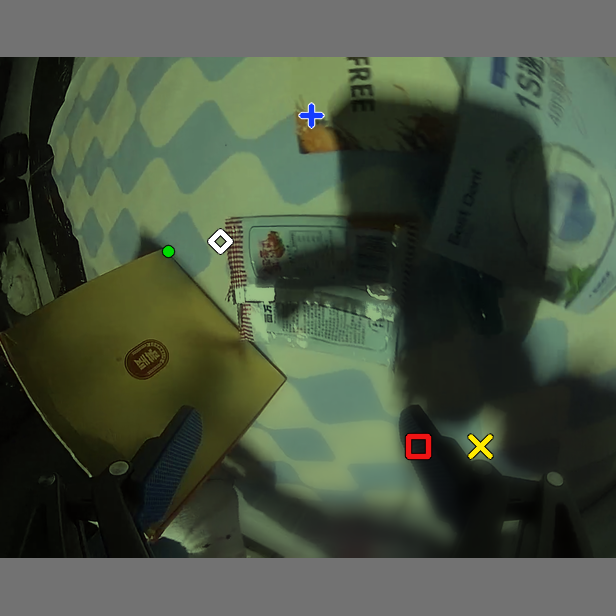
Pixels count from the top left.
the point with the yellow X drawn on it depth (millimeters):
130
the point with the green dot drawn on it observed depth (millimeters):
165
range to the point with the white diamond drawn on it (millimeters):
143
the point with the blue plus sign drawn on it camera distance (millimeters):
96
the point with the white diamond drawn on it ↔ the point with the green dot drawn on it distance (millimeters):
48
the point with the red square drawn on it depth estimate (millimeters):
89
